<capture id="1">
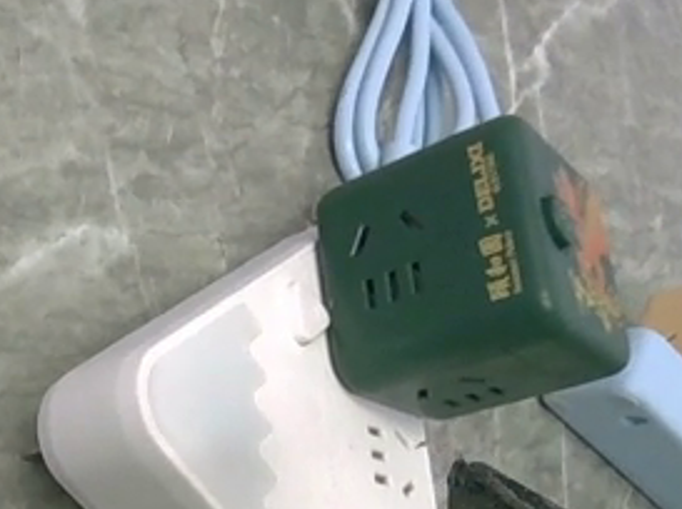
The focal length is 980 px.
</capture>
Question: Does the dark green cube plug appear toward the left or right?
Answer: right

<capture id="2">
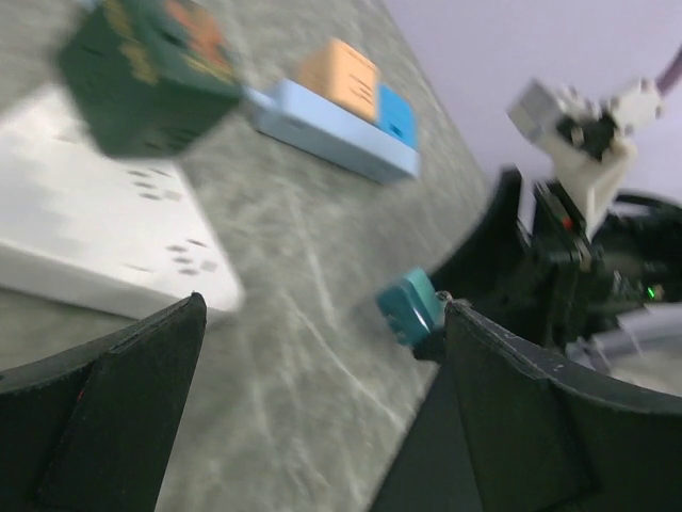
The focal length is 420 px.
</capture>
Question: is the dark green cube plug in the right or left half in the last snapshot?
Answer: left

